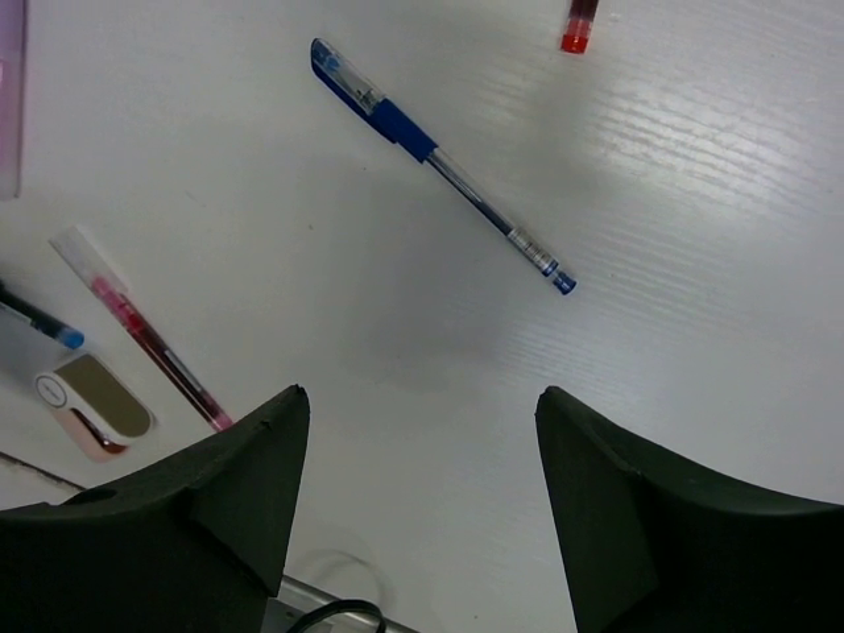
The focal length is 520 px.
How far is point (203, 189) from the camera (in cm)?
25.2
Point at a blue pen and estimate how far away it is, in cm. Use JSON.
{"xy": [359, 92], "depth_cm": 21.5}
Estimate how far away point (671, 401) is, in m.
0.238
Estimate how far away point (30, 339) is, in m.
0.317
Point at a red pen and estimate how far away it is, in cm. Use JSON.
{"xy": [71, 244], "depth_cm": 28.3}
